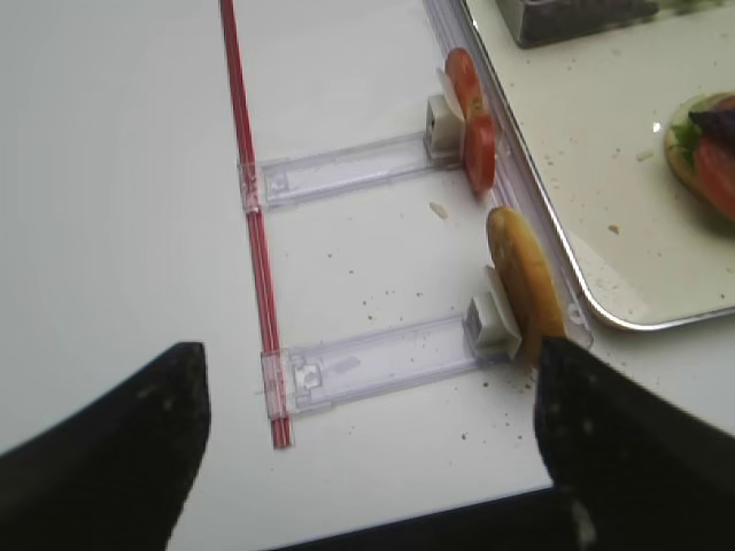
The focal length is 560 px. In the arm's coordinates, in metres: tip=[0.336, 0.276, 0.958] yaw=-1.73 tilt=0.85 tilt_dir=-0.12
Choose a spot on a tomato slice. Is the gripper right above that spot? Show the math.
Tomato slice: pixel (461, 71)
Going straight down, the gripper lands at: (388, 476)
Offset right in the image ≈ 0.052 m
Offset up in the image ≈ 0.227 m
Image right, in the arm's axes = (cos(yaw), sin(yaw)) = (cos(-1.73), sin(-1.73)) = (-0.159, -0.987)
Image up, in the arm's axes = (-sin(yaw), cos(yaw)) = (0.987, -0.159)
Move = offset right · image right + offset up · image up = 0.052 · (-0.159, -0.987) + 0.227 · (0.987, -0.159) = (0.216, -0.087) m
Goal = tip + move = (0.336, 0.276) + (0.216, -0.087) = (0.552, 0.189) m
Distance to move = √(0.216² + (-0.087)²) = 0.233 m
Lined up (within 0.02 m)? 0.233 ≥ 0.02, so no
